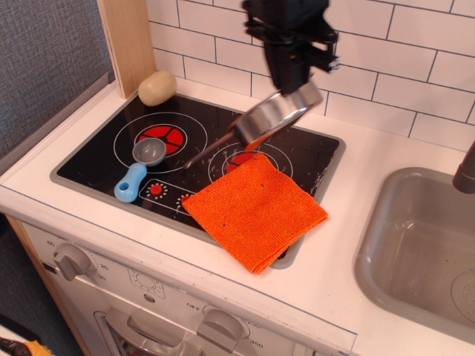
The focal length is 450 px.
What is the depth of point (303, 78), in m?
0.389
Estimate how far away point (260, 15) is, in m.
0.360
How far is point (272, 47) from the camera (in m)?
0.368
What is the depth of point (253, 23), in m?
0.389
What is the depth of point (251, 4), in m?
0.375
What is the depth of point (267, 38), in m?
0.365
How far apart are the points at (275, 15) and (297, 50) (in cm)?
3.2
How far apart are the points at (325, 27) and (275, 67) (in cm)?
6.2
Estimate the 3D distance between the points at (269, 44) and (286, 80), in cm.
3.4
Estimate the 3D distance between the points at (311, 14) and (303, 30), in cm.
2.1
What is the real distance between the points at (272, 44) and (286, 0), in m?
0.048
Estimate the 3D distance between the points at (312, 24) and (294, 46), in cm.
2.1
